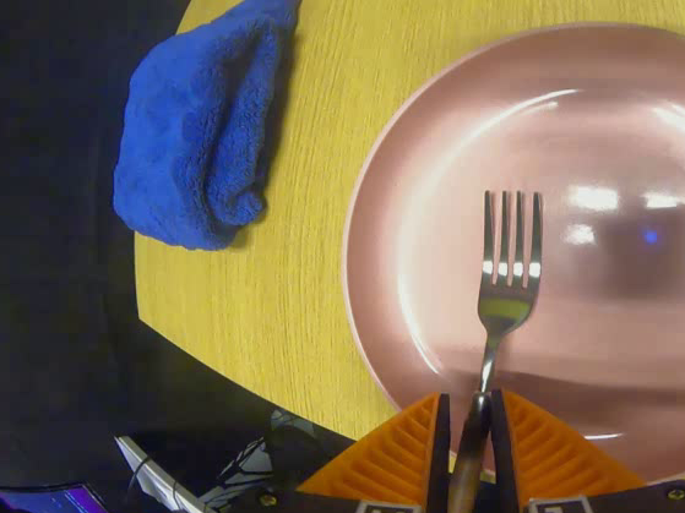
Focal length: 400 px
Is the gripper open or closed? Closed on the fork's handle.
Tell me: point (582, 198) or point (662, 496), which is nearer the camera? point (662, 496)
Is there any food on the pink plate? No, there is no food on the plate.
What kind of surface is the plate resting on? The plate is on a yellow tabletop with a wood-grain look.
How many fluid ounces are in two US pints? Two US pints contain 32 US fluid ounces.
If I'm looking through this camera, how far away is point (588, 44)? ~0.105 m
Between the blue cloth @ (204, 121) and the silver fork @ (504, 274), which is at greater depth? the blue cloth
